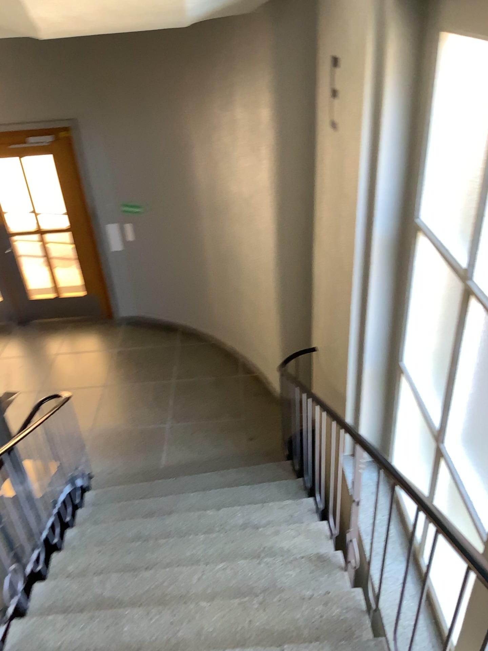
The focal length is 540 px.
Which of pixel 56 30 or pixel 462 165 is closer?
pixel 462 165

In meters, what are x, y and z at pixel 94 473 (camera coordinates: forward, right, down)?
(4.47, -1.23, 1.27)

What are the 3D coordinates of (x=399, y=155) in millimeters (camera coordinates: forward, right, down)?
(2564, 740, -773)

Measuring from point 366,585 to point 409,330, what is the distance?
134 cm

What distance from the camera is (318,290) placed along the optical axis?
4441 mm

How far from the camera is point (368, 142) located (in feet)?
8.45

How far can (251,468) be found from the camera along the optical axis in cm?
431

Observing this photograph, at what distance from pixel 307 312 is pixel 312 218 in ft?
3.21

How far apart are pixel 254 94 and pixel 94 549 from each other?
3.44m

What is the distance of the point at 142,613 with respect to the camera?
253 cm

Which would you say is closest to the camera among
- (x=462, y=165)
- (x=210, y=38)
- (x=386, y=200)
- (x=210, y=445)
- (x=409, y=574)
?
(x=462, y=165)

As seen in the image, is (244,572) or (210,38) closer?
(244,572)

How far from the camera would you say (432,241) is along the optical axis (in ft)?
8.97

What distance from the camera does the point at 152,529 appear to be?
336cm

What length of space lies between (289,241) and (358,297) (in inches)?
62.6

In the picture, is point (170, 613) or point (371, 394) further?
point (371, 394)

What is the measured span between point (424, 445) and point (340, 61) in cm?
227

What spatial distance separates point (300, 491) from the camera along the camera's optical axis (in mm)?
3732

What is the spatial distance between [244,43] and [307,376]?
9.02 feet

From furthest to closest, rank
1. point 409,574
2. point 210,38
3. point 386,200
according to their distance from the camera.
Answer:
point 210,38 → point 409,574 → point 386,200

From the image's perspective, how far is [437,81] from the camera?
2326 mm

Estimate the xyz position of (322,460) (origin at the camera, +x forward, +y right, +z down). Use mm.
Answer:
(3240, 478, 849)

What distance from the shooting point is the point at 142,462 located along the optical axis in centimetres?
459
